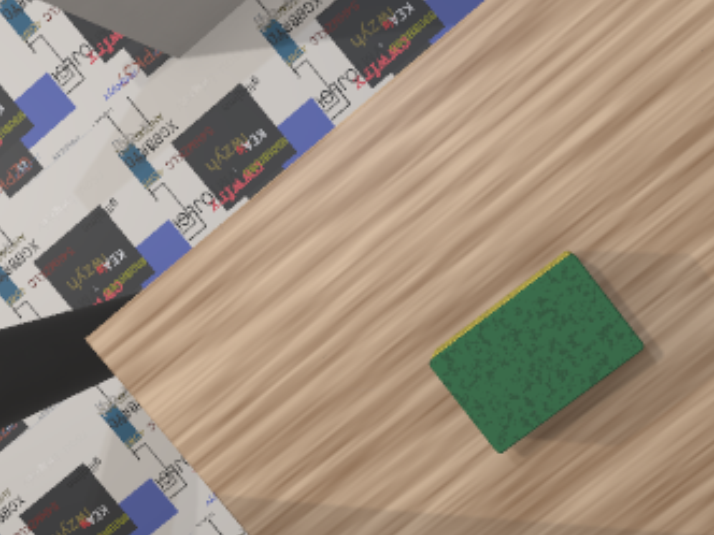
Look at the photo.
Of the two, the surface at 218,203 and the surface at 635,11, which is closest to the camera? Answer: surface at 635,11
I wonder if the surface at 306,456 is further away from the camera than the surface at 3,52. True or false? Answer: False.
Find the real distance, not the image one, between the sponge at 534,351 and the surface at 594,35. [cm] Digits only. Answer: 16
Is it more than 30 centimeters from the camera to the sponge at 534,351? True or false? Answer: True.
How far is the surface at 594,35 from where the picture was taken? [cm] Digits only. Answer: 42
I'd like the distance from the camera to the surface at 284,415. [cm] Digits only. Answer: 46
